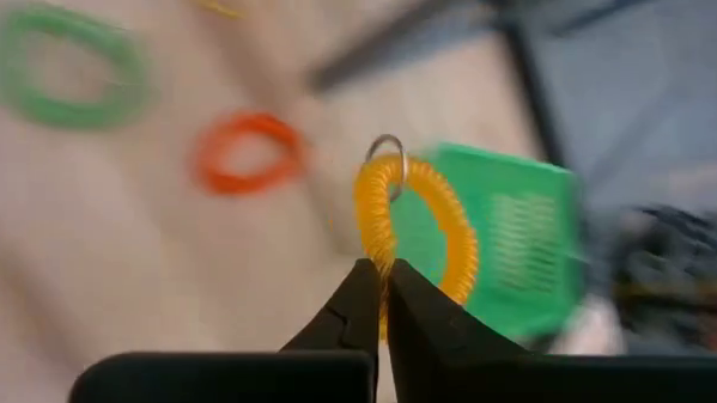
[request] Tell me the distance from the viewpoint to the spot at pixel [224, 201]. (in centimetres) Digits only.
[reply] 19.4
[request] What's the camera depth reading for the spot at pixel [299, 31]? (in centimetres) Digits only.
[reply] 23.0
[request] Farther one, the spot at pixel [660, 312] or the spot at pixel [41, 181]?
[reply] spot at pixel [660, 312]
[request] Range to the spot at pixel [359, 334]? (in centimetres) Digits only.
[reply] 6.4
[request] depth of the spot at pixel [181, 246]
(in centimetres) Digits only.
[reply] 18.0
